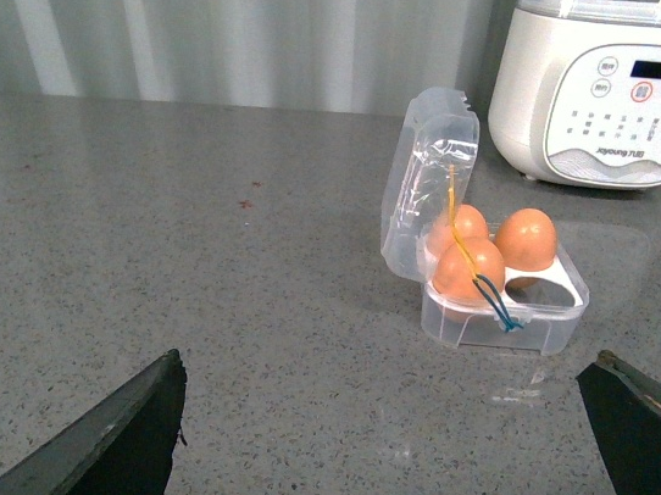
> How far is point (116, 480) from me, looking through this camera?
Maybe 0.073 metres.
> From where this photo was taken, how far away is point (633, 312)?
Close to 0.335 metres.
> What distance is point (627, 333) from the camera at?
0.314 metres from the camera.
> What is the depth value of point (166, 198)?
It's about 0.470 metres away.
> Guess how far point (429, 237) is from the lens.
It's 0.275 metres away.
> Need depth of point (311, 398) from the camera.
0.258 metres from the camera.
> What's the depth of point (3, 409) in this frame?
0.246 metres.
